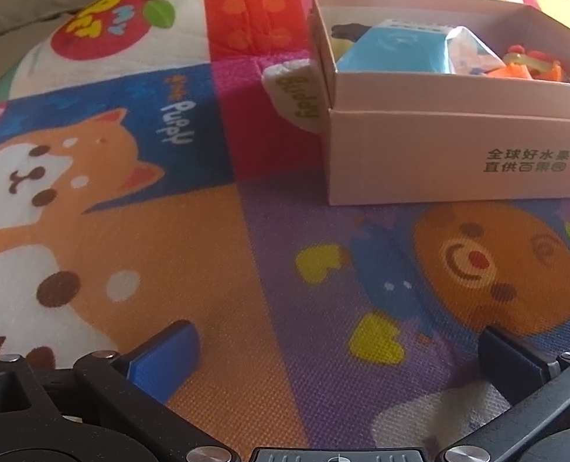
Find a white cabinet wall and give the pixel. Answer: The camera can't see the white cabinet wall from here.
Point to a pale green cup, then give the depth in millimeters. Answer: There isn't a pale green cup in this view.
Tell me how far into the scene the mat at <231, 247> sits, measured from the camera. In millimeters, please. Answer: Approx. 194 millimeters
